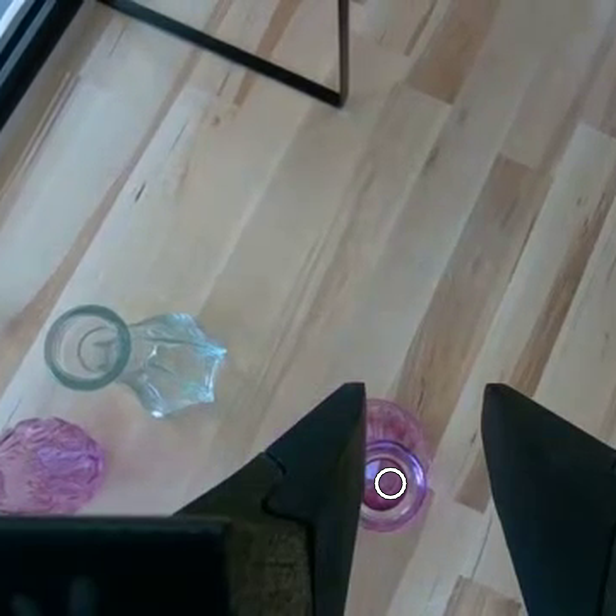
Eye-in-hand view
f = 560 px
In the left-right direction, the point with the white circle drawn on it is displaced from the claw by 7 millimetres left.
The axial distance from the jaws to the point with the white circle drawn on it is 82 millimetres.
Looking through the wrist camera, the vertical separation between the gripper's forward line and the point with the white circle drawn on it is 80 millimetres down.
